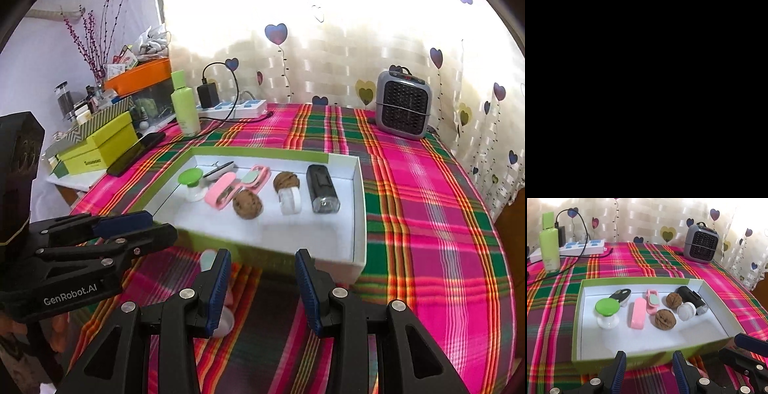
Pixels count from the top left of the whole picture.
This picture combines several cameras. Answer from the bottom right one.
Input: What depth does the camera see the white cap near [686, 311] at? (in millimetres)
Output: Around 215 millimetres.
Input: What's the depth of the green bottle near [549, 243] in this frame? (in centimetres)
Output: The depth is 24.6 centimetres.
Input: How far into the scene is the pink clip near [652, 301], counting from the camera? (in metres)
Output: The depth is 0.216 metres.
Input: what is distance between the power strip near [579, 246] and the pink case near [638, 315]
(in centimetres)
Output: Just about 32.0 centimetres.
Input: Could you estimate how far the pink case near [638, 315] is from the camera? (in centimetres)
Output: That's 18.7 centimetres.
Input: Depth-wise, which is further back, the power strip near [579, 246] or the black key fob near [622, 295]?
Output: The power strip lies farther out.
